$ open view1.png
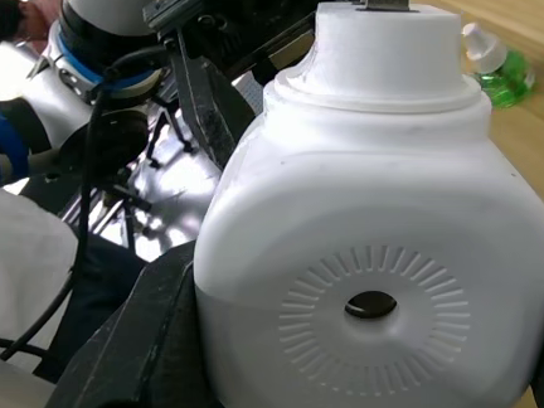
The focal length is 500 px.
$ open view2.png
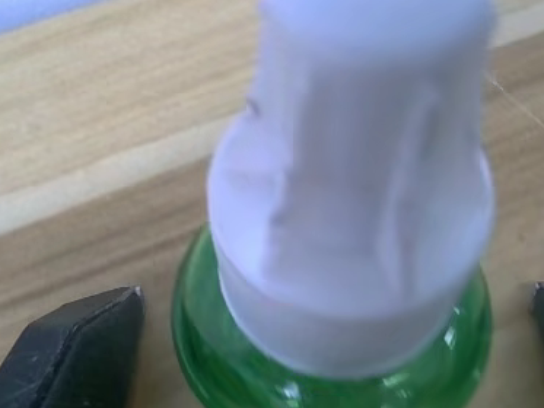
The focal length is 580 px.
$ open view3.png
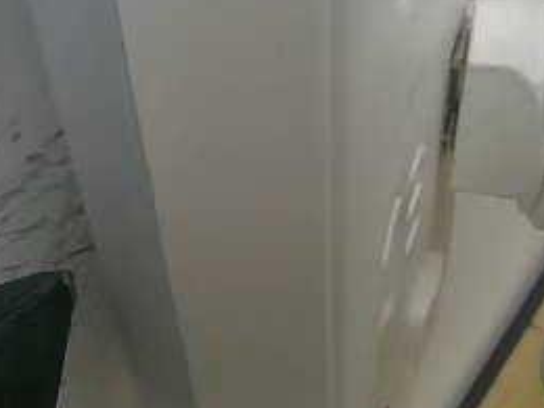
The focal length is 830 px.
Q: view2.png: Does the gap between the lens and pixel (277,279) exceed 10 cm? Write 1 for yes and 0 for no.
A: 0
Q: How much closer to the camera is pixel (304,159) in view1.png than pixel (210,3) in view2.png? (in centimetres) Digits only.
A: 8.4
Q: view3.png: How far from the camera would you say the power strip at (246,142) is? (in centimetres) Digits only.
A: 7.9
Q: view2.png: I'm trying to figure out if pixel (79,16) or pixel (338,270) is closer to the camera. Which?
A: pixel (338,270)
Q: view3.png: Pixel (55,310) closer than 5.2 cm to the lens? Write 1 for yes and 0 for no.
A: 0
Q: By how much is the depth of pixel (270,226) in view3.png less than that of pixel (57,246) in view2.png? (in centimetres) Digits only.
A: 2.7
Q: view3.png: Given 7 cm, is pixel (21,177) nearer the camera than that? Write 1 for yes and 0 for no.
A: 0
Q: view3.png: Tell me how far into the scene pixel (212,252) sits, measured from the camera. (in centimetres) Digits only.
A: 9.2
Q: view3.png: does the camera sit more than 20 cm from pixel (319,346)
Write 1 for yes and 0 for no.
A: 0
